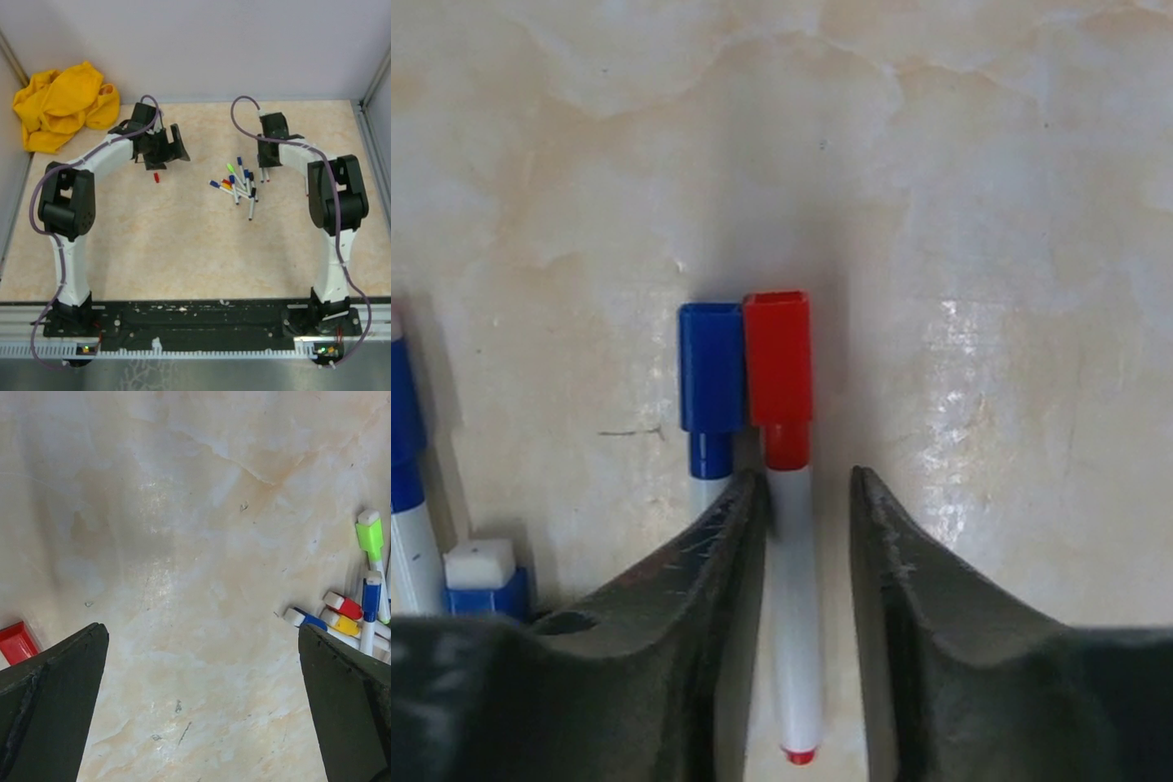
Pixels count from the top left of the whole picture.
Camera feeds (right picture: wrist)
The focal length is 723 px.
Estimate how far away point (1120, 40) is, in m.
0.133
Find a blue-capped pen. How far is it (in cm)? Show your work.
Position in the image: (708, 369)
Opposite edges: (680, 403), (743, 403)
Size in the image = 743 - 680 = 63 px
True size ≈ 1.2 cm
Distance from the camera = focal length * true size / size in the image = 723 * 1.2 / 63 = 13.8 cm
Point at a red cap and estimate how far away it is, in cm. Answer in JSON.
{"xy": [777, 374], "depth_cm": 13.4}
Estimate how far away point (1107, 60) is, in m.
0.134
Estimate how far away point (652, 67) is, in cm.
13.1
